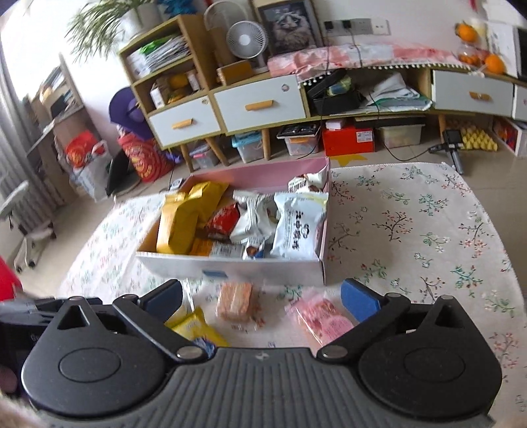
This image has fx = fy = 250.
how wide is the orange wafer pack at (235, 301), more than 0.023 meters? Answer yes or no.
Yes
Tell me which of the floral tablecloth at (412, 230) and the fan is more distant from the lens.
The fan
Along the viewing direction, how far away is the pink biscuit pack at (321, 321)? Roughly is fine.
Approximately 0.20 meters
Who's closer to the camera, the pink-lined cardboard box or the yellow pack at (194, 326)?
The yellow pack
